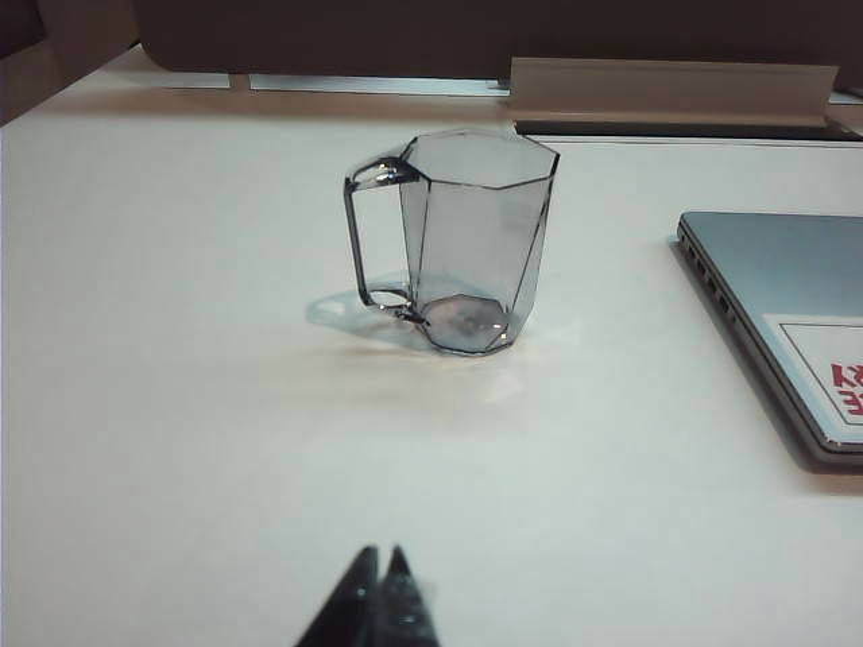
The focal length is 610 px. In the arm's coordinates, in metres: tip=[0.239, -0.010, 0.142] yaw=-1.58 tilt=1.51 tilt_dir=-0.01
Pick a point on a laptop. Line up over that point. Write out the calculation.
Laptop: at (788, 316)
Spot straight below the gripper: below the image
Offset right in the image ≈ 0.199 m
Offset up in the image ≈ 0.233 m
Image right, in the arm's axes = (cos(yaw), sin(yaw)) = (cos(-1.58), sin(-1.58)) = (-0.009, -1.000)
Image up, in the arm's axes = (-sin(yaw), cos(yaw)) = (1.000, -0.009)
Move = offset right × image right + offset up × image up = 0.199 × (-0.009, -1.000) + 0.233 × (1.000, -0.009) = (0.231, -0.201) m
Goal = tip + move = (0.239, -0.010) + (0.231, -0.201) = (0.470, -0.211) m
Distance to move = √(0.231² + (-0.201)²) = 0.306 m
Lined up already (within 0.02 m)? 0.306 ≥ 0.02, so no
